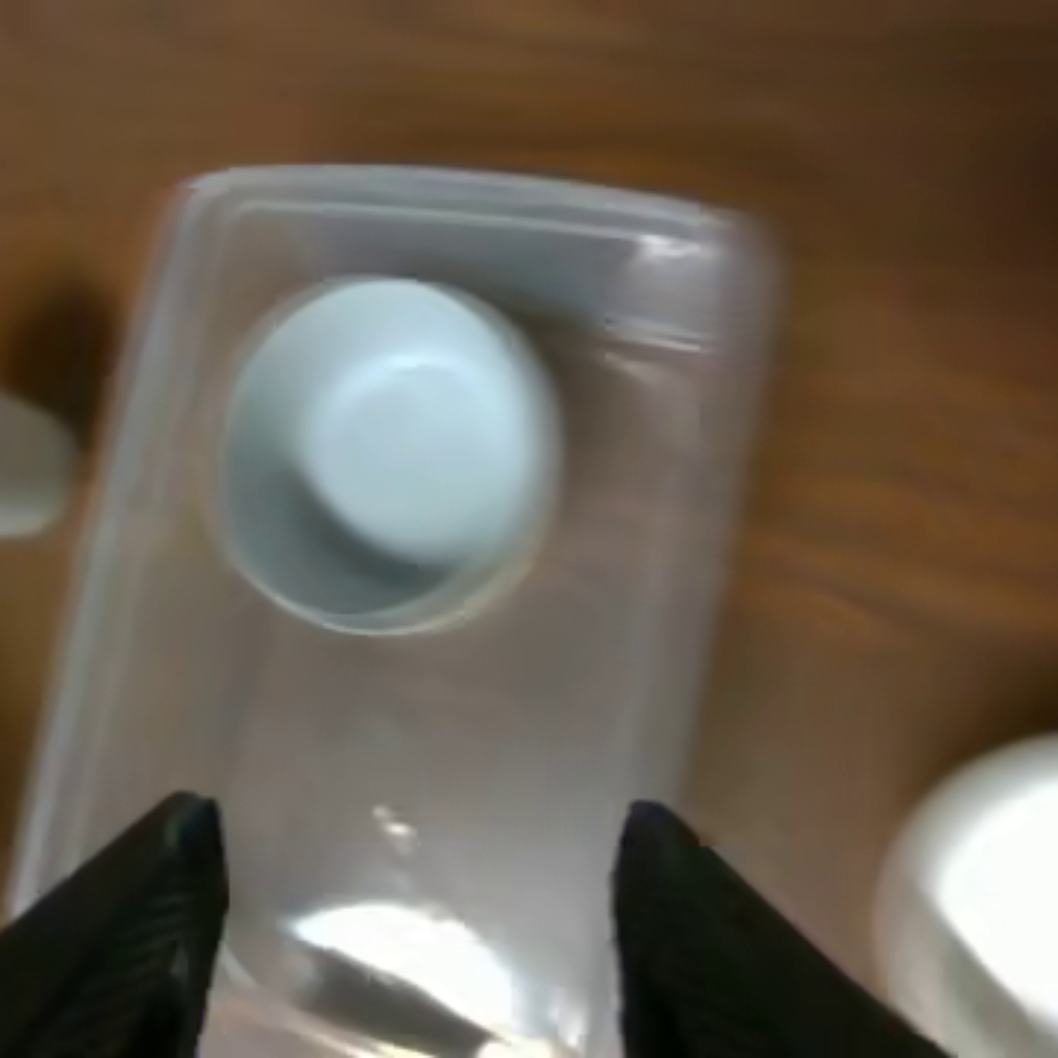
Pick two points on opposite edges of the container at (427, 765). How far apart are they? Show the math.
True size: about 21.8 cm
Opposite edges: (82, 554), (701, 680)
Apparent size = sqrt((701 - 82)^2 + (680 - 554)^2) = 632 px
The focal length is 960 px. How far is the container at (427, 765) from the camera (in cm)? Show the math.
Depth = focal length * true size / apparent size = 960 * 21.8 / 632 = 33.1 cm
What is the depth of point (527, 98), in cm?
38.0
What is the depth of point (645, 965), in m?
0.09
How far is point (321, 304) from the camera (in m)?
0.33
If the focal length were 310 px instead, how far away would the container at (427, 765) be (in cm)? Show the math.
Depth = focal length * true size / apparent size = 310 * 21.8 / 632 = 10.7 cm
